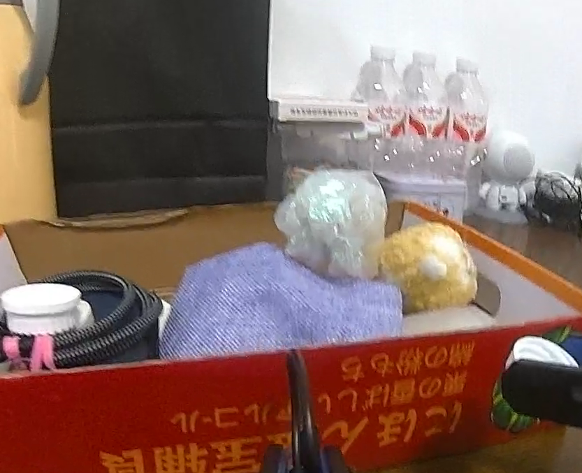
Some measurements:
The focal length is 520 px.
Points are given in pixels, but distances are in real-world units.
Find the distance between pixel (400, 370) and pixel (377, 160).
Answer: 492 millimetres.
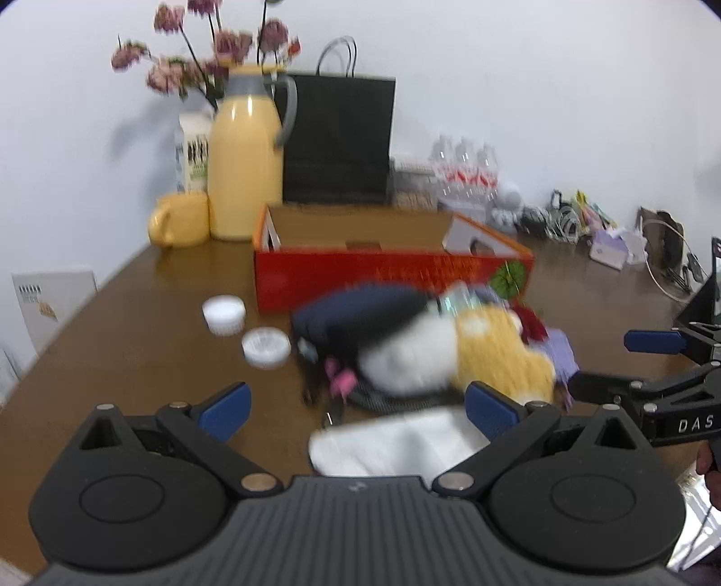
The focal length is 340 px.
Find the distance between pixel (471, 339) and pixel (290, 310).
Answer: 192 millimetres.
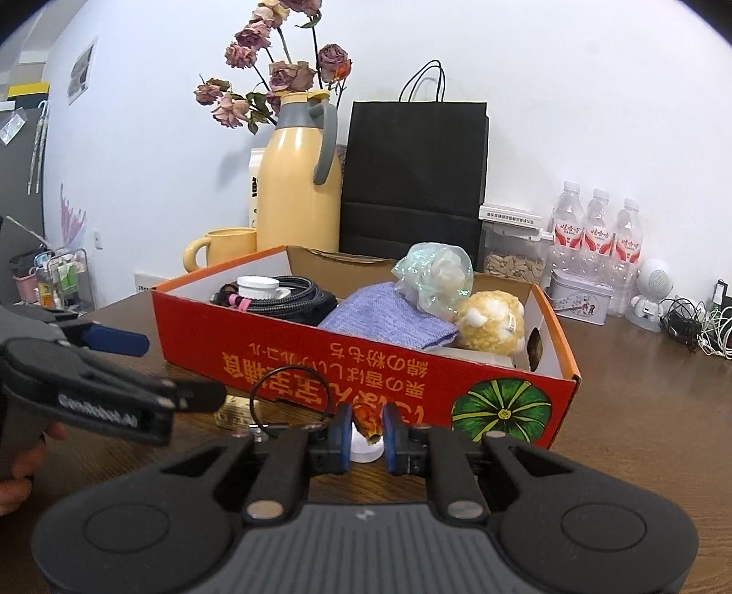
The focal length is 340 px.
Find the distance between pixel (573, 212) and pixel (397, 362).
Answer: 540 millimetres.
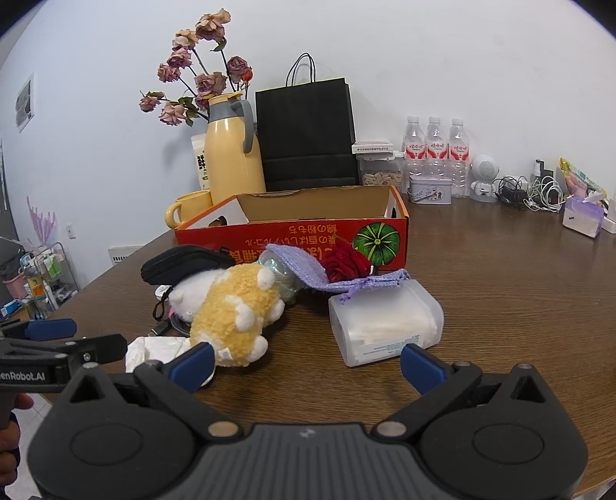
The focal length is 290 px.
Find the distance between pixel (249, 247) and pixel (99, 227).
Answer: 1278 millimetres.
